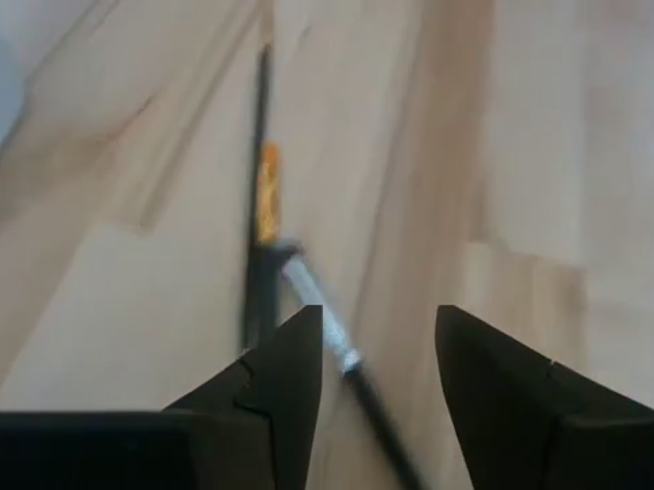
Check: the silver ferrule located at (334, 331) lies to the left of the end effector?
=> Yes
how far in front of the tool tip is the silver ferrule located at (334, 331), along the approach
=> 0.030 m
